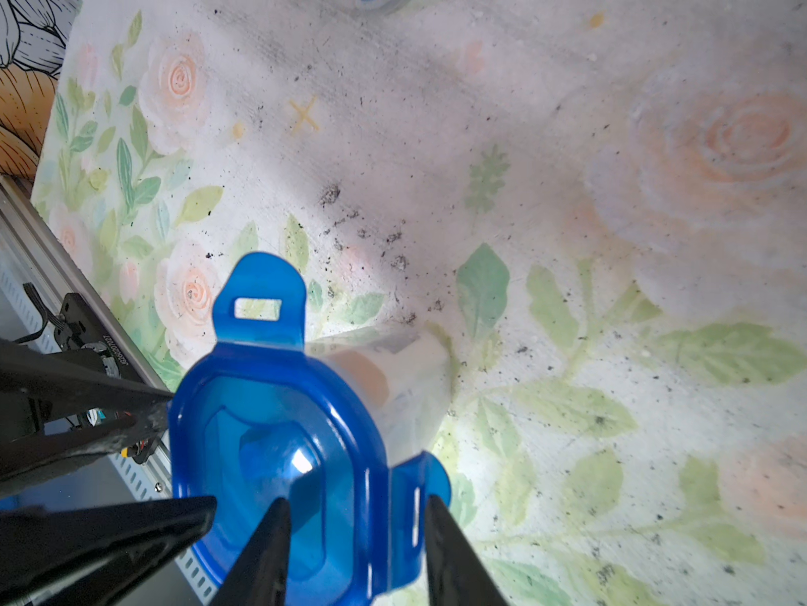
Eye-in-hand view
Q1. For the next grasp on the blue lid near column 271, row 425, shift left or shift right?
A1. left

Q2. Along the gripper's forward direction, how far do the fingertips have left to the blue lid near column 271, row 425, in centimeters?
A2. 2.4

